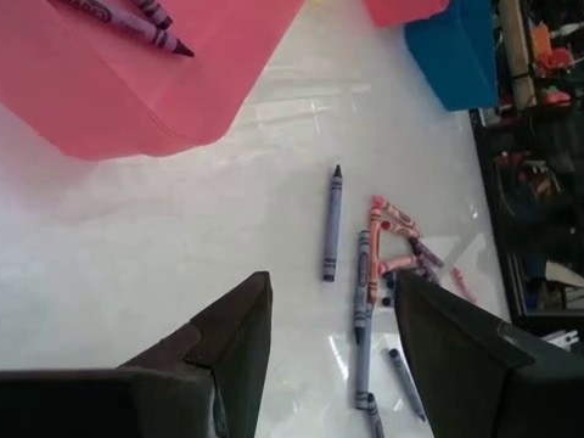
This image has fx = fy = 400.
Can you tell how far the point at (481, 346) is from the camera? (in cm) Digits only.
6.4
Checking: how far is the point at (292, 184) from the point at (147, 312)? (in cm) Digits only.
13.6
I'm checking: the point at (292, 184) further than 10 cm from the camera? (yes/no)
yes
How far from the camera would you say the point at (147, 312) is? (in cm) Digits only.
17.4
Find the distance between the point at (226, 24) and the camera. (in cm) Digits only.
22.6
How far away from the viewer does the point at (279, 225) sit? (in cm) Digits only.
25.6
